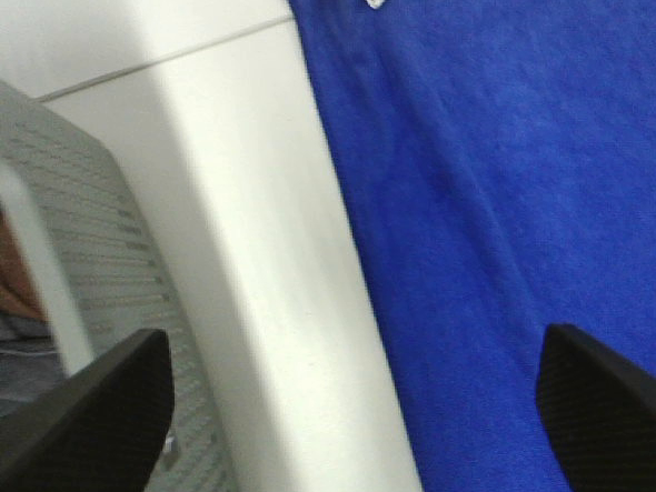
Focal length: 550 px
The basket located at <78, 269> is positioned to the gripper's left.
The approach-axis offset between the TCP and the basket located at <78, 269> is 4.2 inches.
